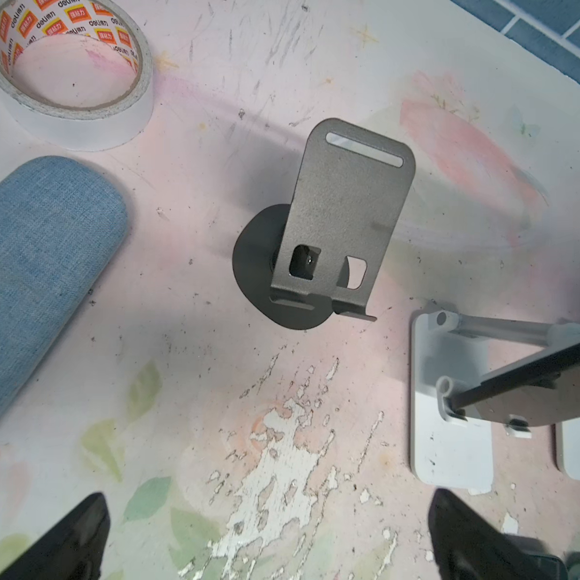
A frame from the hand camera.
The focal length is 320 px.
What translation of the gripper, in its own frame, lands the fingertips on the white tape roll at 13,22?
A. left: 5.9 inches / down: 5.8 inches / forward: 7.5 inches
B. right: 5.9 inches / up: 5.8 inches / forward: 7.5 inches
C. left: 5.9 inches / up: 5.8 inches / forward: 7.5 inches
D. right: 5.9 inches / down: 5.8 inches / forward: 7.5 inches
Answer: C
